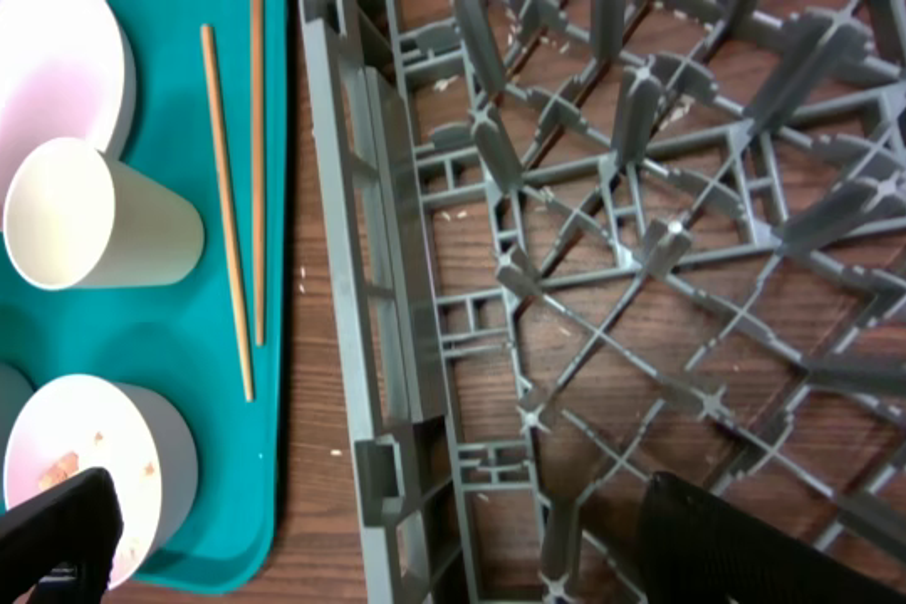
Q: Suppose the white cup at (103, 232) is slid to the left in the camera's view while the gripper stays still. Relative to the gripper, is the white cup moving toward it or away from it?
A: away from it
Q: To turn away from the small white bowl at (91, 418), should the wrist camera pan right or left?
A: right
